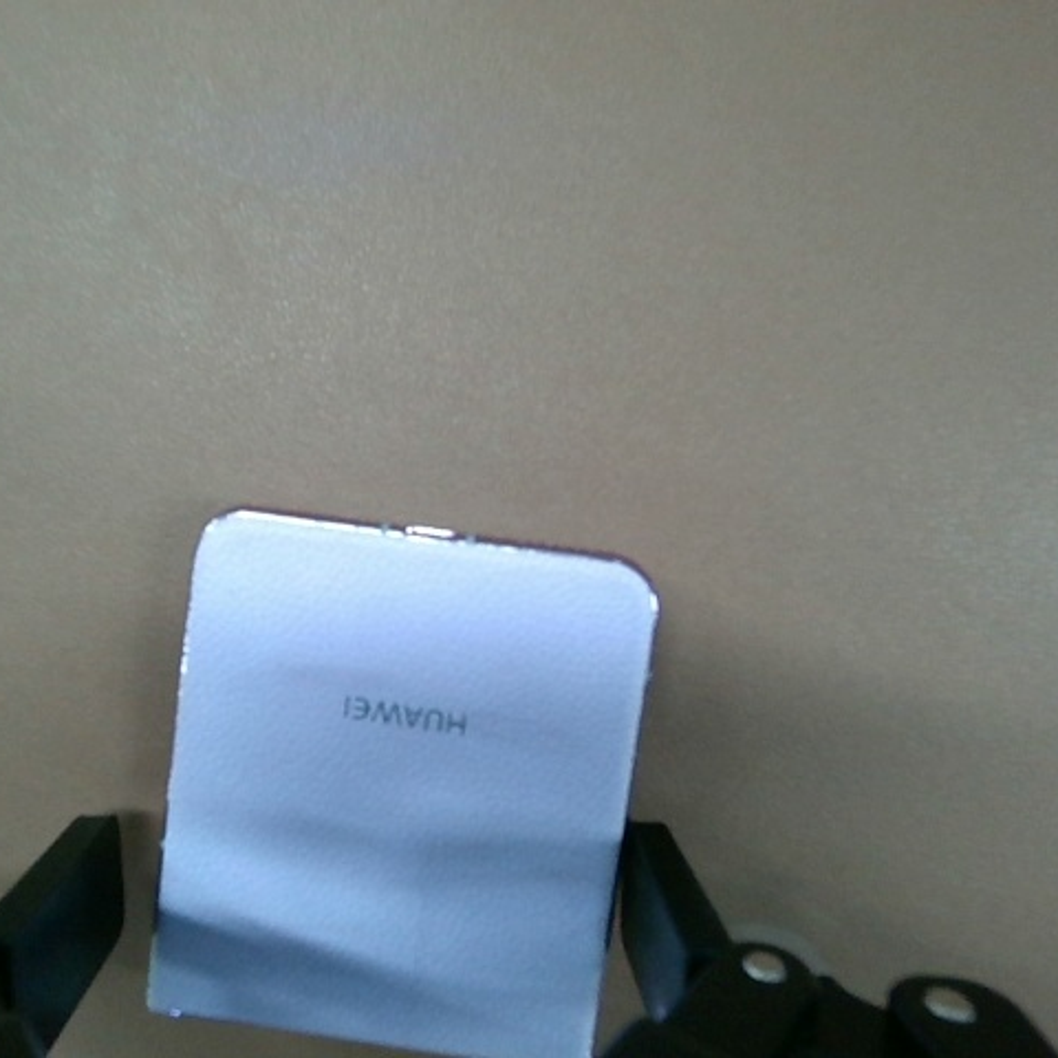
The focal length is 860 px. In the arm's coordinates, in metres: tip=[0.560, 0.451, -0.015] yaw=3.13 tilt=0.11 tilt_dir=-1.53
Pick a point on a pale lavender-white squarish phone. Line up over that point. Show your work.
Pale lavender-white squarish phone: at (400, 772)
Spot straight below the gripper: (378, 843)
Offset right in the image ≈ 0.006 m
Offset up in the image ≈ 0.022 m
Image right, in the arm's axes = (cos(yaw), sin(yaw)) = (cos(3.13), sin(3.13)) = (-1.000, 0.012)
Image up, in the arm's axes = (-sin(yaw), cos(yaw)) = (-0.012, -1.000)
Move = offset right * image right + offset up * image up = 0.006 * (-1.000, 0.012) + 0.022 * (-0.012, -1.000) = (-0.006, -0.022) m
Goal = tip + move = (0.560, 0.451) + (-0.006, -0.022) = (0.554, 0.429) m
Distance to move = sqrt((-0.006)^2 + (-0.022)^2) = 0.023 m
Lined up before moving (within 0.02 m)? 0.023 >= 0.02, so no
